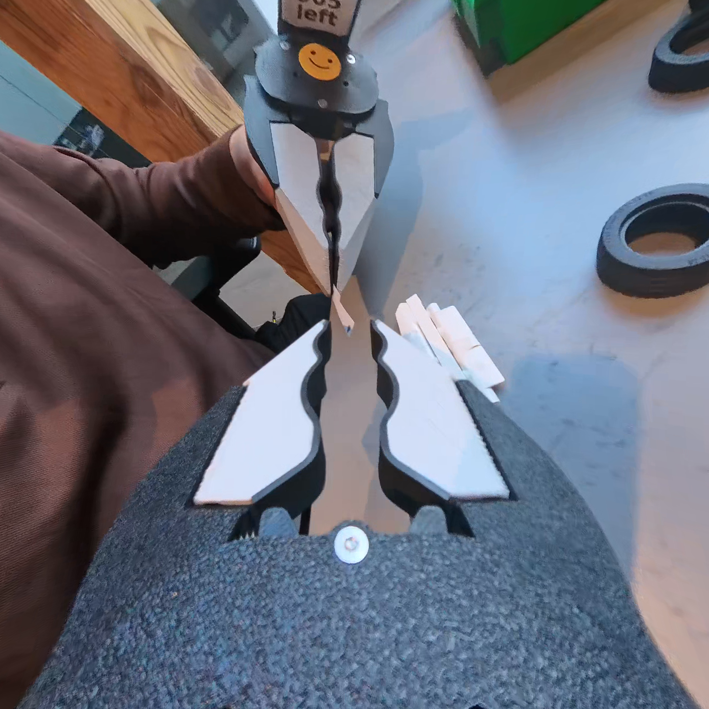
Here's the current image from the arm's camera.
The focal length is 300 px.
Which object lies further away from the lens, the green bin at 537,23 or the table at 656,245? Answer: The green bin sits farther back.
What is the distance between the camera and the small thin white strip at 341,308? (in cm) Answer: Estimated at 16.9 cm.
Please estimate how far the small thin white strip at 341,308 lies from the green bin at 537,23. (in cm) Answer: Estimated: 25.5 cm.
Tell me if the surface at 384,74 is beyond 16 cm from the camera. Answer: yes
